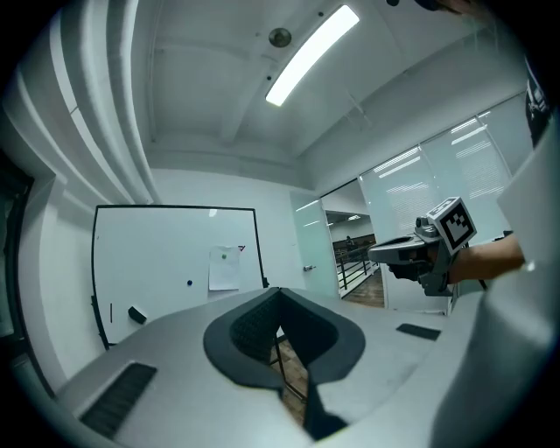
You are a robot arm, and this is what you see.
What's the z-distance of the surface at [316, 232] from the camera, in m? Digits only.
2.57
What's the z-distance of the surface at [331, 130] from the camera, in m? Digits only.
2.42
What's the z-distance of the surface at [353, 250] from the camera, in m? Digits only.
3.02
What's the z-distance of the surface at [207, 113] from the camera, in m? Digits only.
1.50
